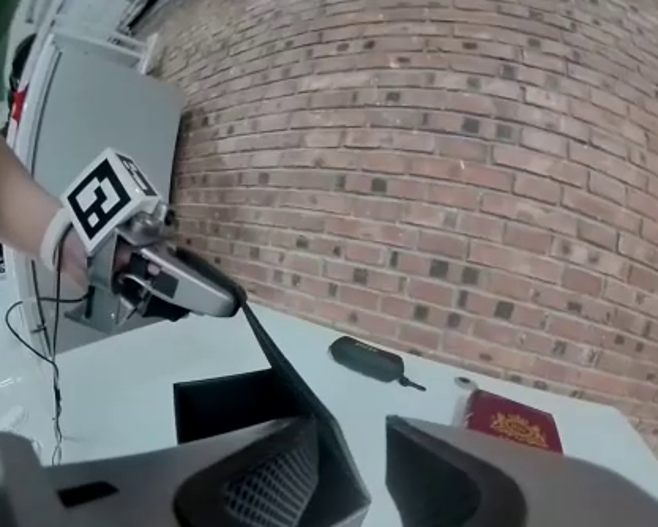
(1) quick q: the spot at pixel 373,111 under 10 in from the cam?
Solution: No
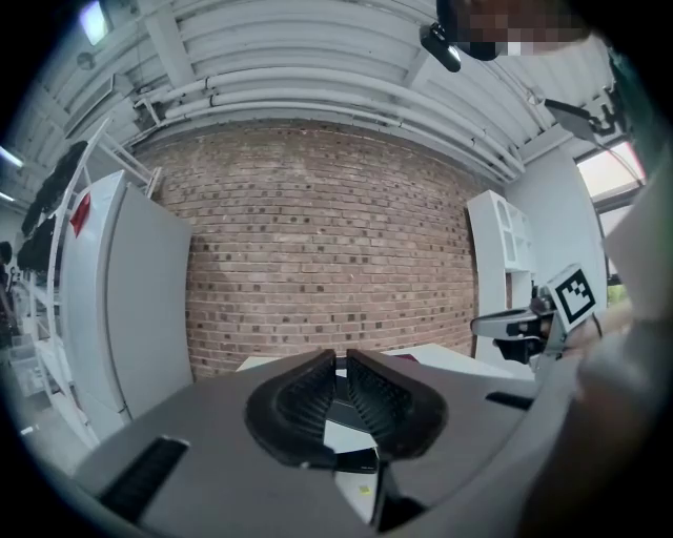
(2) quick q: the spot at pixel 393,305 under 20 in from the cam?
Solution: No
